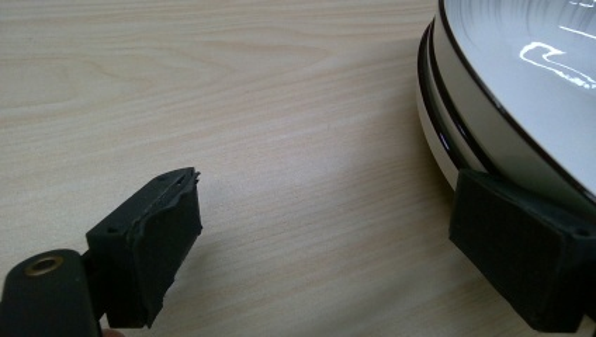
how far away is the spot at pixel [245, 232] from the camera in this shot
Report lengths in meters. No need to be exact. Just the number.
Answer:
0.11
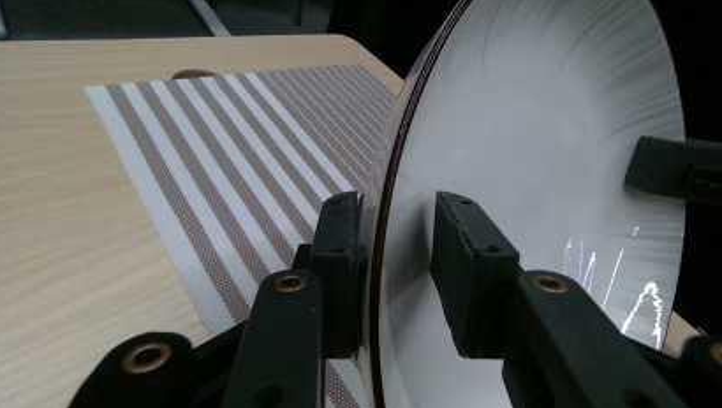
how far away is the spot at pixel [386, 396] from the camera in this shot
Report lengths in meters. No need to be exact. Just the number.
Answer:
0.09
